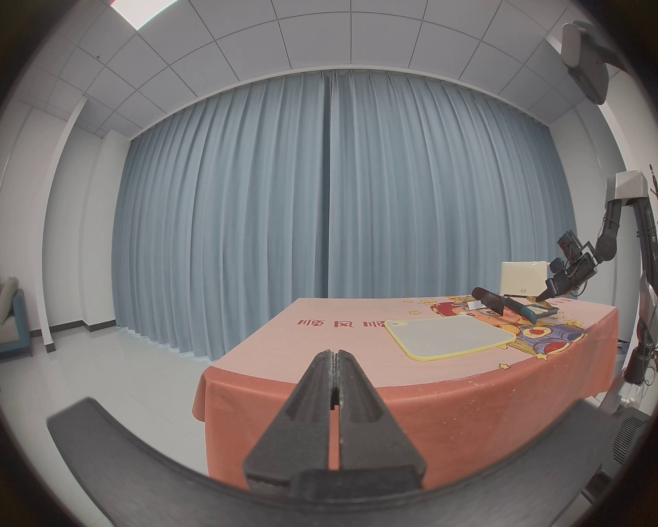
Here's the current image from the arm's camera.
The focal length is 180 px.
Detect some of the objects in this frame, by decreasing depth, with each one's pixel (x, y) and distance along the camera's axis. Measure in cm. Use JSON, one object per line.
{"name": "blue curtain", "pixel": [220, 224], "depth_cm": 134.4}
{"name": "white cutting board", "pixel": [437, 338], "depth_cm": 31.0}

